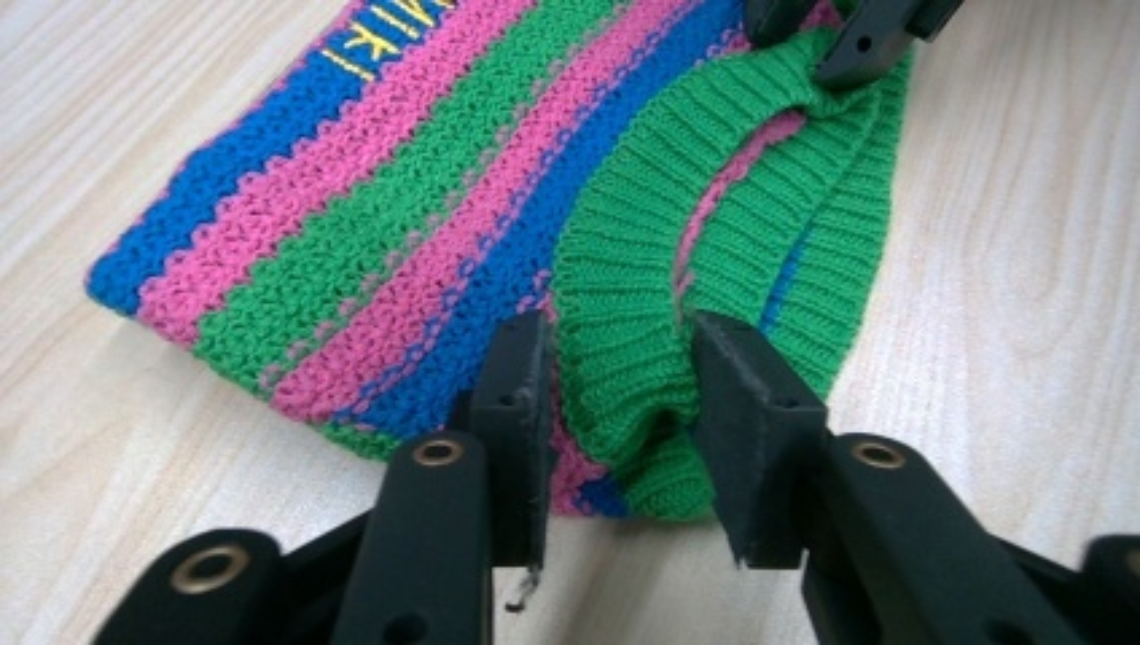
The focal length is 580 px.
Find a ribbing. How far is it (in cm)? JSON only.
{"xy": [625, 323], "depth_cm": 9.8}
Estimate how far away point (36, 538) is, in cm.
11.5
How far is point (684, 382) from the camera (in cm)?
9.2
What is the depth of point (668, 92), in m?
0.126
